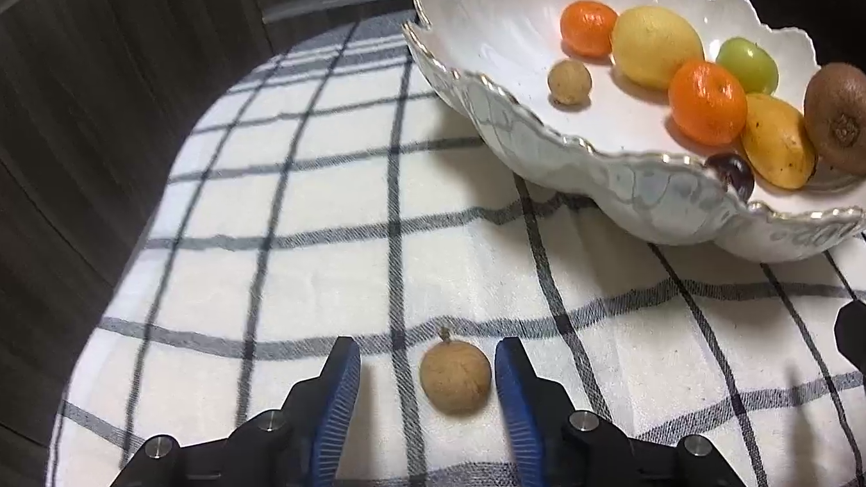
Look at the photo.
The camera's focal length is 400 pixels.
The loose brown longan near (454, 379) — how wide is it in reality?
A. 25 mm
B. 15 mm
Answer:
A.
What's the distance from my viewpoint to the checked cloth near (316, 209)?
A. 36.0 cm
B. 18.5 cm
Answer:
B.
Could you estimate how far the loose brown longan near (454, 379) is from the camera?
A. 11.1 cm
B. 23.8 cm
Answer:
A.
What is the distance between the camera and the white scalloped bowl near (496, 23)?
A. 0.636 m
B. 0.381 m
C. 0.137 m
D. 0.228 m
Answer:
D.
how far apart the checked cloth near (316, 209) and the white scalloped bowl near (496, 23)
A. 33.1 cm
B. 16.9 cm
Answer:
B.
